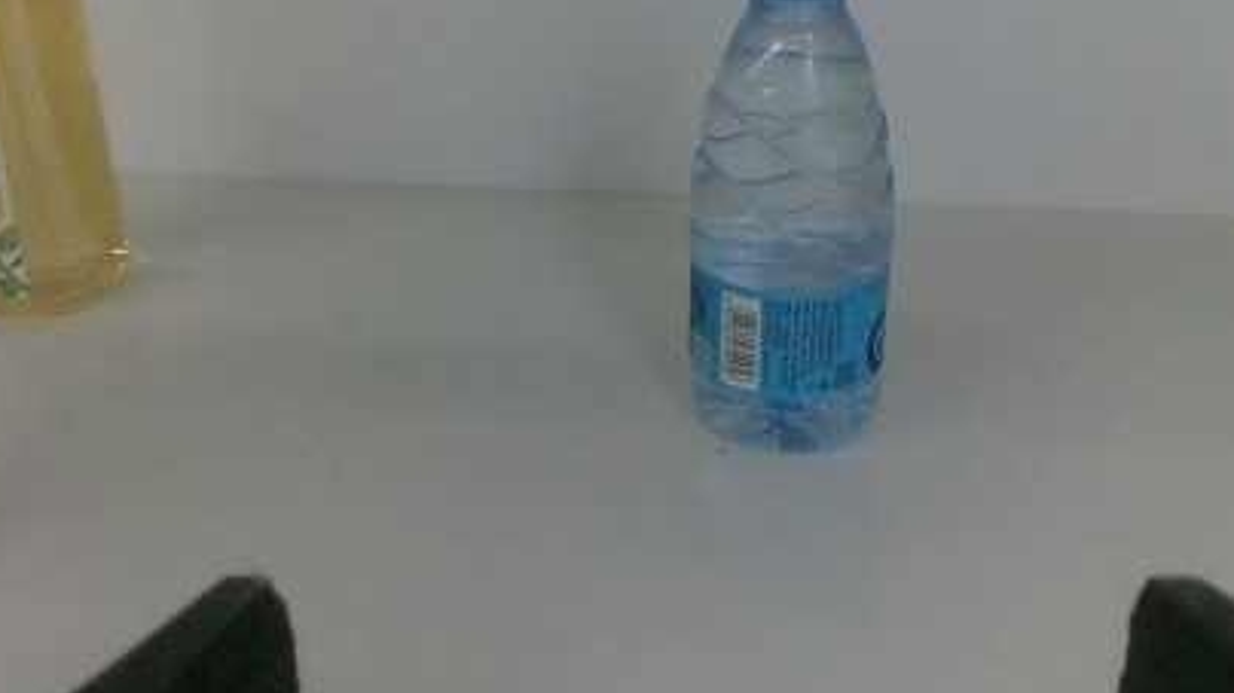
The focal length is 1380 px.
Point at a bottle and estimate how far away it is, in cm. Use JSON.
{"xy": [795, 166], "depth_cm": 40.8}
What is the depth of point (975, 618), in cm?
37.5
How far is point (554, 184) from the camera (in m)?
0.66
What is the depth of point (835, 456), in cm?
45.0
